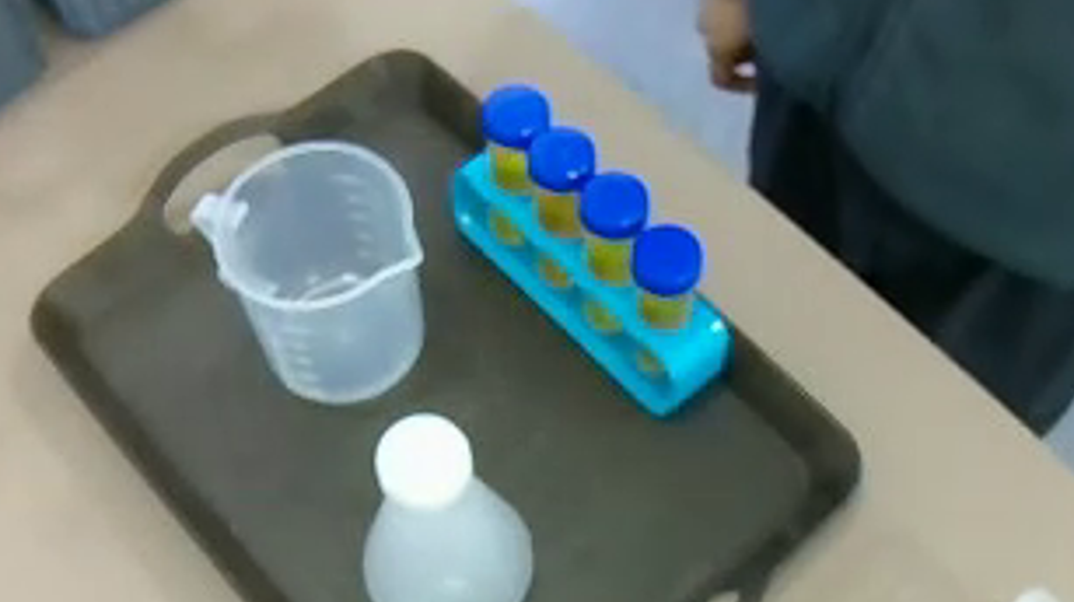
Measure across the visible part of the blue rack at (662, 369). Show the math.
Physical span ≈ 17.4 cm
Edge pixels: (471, 162), (706, 382)
Apparent span = √((706 - 471)² + (382 - 162)²) = 322 px
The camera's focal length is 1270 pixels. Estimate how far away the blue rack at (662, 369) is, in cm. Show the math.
Depth = focal length · physical span / apparent span = 1270 · 17.4 / 322 = 68.6 cm
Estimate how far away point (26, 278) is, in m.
0.711
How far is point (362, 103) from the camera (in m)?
0.749
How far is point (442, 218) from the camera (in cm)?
72.2
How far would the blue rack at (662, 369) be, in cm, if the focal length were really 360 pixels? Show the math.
Depth = focal length · physical span / apparent span = 360 · 17.4 / 322 = 19.5 cm
